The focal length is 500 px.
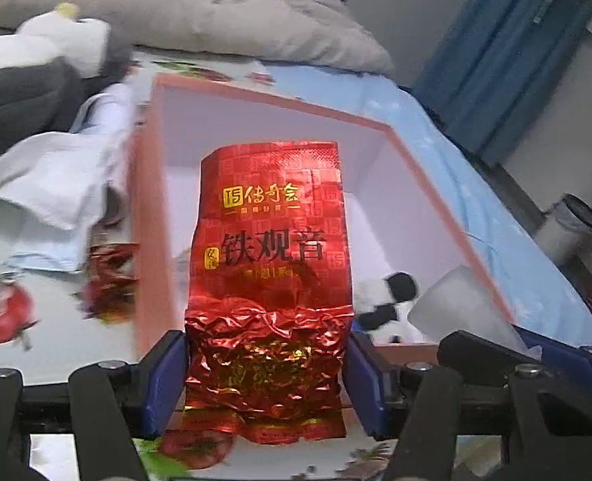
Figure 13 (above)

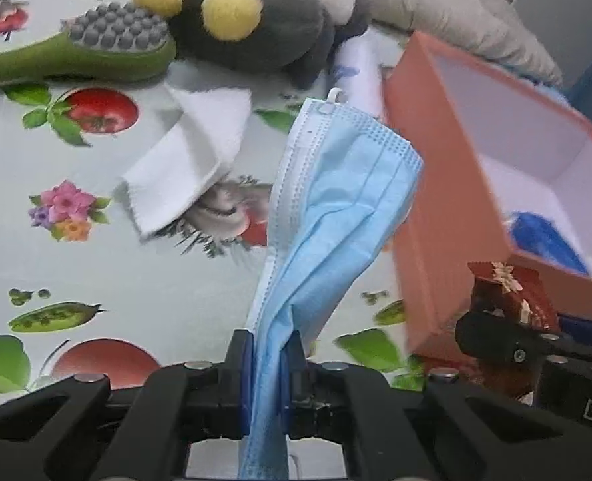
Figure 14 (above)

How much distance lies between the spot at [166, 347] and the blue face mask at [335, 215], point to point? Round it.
That's roughly 6 in.
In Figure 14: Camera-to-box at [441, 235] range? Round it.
Approximately 15 in.
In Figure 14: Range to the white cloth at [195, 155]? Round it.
Approximately 15 in.
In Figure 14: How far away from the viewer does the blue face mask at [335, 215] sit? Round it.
I'd estimate 7 in.
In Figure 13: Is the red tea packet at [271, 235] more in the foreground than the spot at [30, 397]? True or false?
false
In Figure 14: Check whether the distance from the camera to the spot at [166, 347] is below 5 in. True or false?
false
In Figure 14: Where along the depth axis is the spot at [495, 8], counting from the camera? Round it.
About 42 in from the camera.
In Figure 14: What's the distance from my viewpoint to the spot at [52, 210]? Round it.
Somewhere near 13 in.
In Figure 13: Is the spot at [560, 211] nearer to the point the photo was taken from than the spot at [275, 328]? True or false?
false
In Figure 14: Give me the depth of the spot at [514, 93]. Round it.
It's 22 in away.
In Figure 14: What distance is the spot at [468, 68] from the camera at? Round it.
It's 22 in away.
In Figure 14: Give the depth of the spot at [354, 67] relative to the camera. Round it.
About 21 in from the camera.
